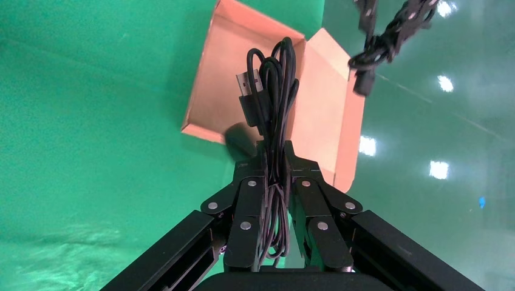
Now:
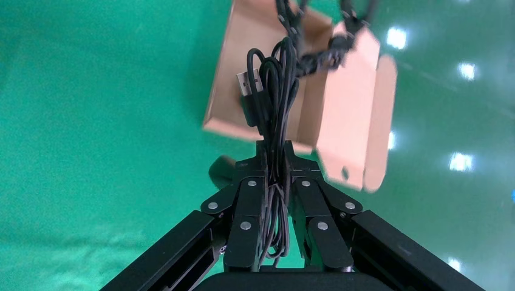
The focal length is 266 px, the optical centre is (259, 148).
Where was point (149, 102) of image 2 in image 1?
[129, 108]
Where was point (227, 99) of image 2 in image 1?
[205, 106]
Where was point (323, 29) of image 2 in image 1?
[299, 41]
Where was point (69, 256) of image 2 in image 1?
[46, 253]
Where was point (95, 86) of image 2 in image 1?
[77, 92]
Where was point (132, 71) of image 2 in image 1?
[113, 78]
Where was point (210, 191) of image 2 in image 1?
[185, 192]
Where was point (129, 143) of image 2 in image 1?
[109, 146]
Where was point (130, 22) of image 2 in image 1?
[113, 32]
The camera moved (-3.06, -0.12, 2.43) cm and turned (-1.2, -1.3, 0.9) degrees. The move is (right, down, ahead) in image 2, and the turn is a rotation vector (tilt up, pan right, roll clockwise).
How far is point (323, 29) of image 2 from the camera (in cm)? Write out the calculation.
In image 1: (299, 41)
Lens distortion: small
Corrected for the turn = (299, 41) rotated by (1.2, 1.3, -0.9) degrees = (304, 33)
Shift in x = 304 − 323 = -19 px
Pixels from centre = 304 − 259 = 45 px
Depth = (focal length × move right − pixels from centre × move ahead) ÷ shift = (266 × (-3.06) − 45 × 2.43) ÷ (-19) = (-813.96 − 109.35) ÷ (-19) = -923.31 ÷ (-19) = 48.6 cm
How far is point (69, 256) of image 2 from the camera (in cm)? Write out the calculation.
In image 1: (46, 253)
Lens distortion: small
Corrected for the turn = (46, 253) rotated by (1.2, 1.3, -0.9) degrees = (59, 248)
Shift in x = 59 − 69 = -10 px
Pixels from centre = 59 − 259 = -200 px
Depth = (focal length × move right − pixels from centre × move ahead) ÷ shift = (266 × (-3.06) − (-200) × 2.43) ÷ (-10) = (-813.96 − (-486)) ÷ (-10) = -327.96 ÷ (-10) = 32.8 cm
